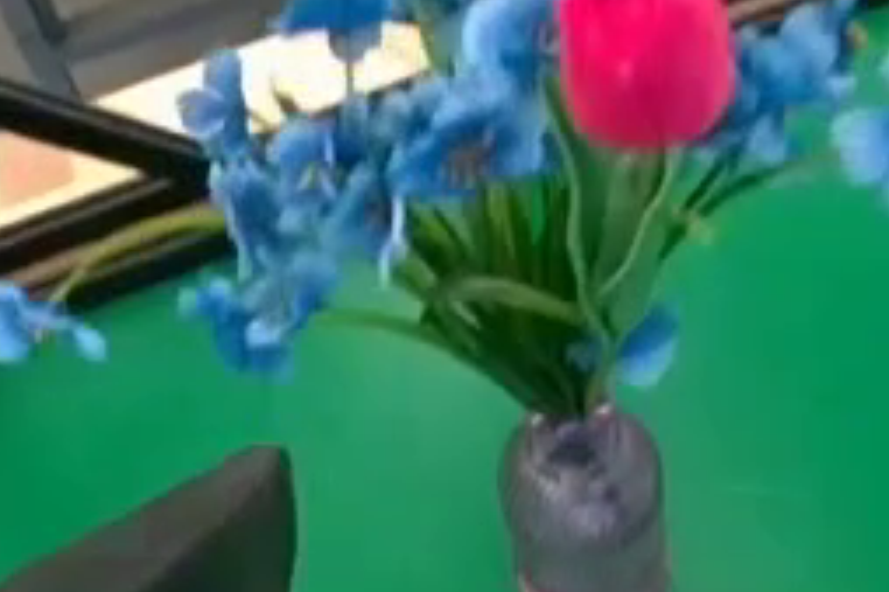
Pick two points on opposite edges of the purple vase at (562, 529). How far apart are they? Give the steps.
Physical size ≈ 5.8 cm
Opposite edges: (507, 533), (661, 522)
Size in pixels = √((661 - 507)² + (533 - 522)²) = 154 px
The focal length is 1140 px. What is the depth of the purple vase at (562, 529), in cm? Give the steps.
Depth = focal length · physical size / size in pixels = 1140 · 5.8 / 154 = 42.9 cm
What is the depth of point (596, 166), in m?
0.277
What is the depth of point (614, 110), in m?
0.219
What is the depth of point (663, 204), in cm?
28.8
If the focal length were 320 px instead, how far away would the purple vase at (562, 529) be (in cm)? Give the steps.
Depth = focal length · physical size / size in pixels = 320 · 5.8 / 154 = 12.1 cm
